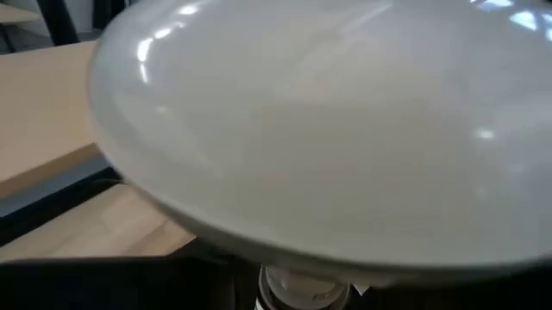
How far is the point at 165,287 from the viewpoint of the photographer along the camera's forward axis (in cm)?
3.7

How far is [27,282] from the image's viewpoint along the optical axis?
37mm

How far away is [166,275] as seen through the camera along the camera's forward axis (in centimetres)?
3.6

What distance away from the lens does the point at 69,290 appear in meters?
0.038

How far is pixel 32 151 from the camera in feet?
1.460
